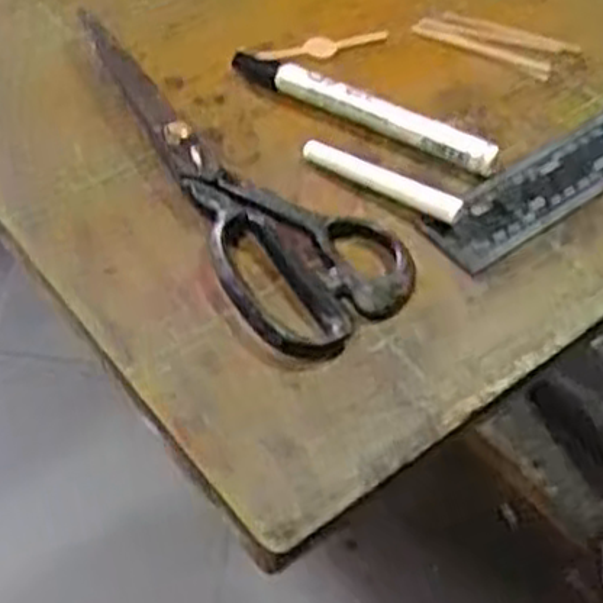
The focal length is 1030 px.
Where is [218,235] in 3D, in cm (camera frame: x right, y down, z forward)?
(-3.8, -3.0, 46.6)

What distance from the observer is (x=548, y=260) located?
1.599 feet

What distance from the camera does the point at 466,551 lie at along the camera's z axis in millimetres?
1350

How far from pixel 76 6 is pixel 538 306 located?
305mm

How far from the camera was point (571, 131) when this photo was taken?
54.4 cm

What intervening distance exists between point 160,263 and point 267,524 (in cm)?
13.8

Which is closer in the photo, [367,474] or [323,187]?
[367,474]

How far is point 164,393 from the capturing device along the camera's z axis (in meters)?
0.42

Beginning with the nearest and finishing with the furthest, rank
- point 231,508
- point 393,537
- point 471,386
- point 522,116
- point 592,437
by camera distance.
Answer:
point 231,508
point 471,386
point 522,116
point 592,437
point 393,537

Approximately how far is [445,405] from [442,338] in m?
0.03

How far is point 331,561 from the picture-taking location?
1.40 meters

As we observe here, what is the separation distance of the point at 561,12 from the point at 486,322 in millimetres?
268

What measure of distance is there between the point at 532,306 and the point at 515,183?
7.7cm

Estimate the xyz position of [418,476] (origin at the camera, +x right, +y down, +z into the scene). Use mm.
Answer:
(147, 220, 1349)

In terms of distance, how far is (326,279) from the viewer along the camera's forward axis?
45.9cm

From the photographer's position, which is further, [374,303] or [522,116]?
[522,116]

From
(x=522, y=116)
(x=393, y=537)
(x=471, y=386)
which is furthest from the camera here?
(x=393, y=537)

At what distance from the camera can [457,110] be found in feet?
1.80

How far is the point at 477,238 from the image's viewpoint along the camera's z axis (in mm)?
490

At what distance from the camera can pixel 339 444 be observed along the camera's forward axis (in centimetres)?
41.3

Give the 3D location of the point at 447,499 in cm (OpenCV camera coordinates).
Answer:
(18.4, 24.9, 135.1)

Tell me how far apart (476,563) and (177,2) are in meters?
0.93

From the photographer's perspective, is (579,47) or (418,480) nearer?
(579,47)
